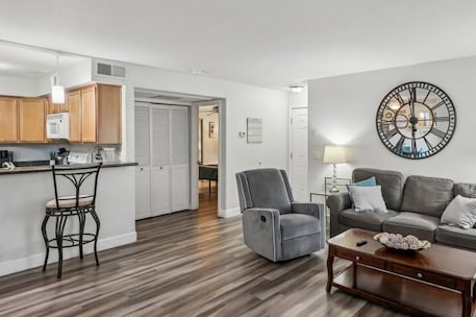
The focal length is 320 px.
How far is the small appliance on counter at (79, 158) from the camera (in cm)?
520.5
